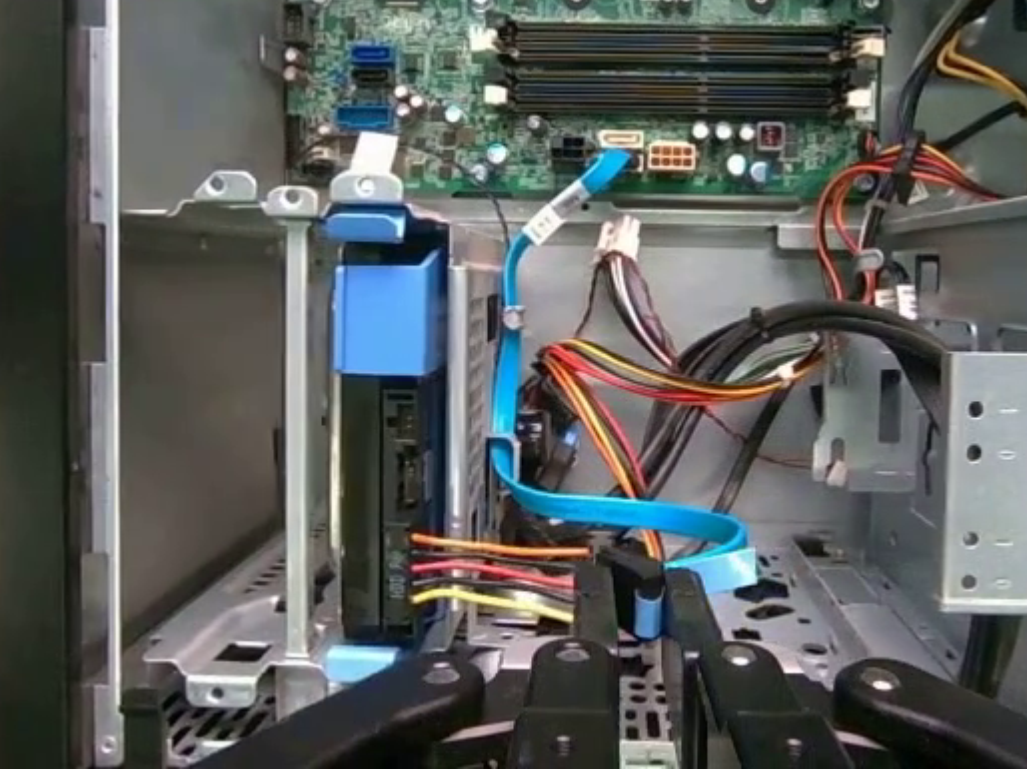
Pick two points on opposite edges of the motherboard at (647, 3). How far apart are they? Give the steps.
Real span: about 24.3 cm
Edge pixels: (288, 1), (884, 5)
Span in pixels = sqrt((884 - 288)^2 + (5 - 1)^2) = 596 px
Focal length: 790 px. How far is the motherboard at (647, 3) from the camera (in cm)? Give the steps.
Depth = focal length * real span / span in pixels = 790 * 24.3 / 596 = 32.2 cm
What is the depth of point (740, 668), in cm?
11.2
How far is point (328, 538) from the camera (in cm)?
20.1
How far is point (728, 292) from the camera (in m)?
0.339
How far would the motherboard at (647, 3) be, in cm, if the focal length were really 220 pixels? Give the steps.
Depth = focal length * real span / span in pixels = 220 * 24.3 / 596 = 9.0 cm
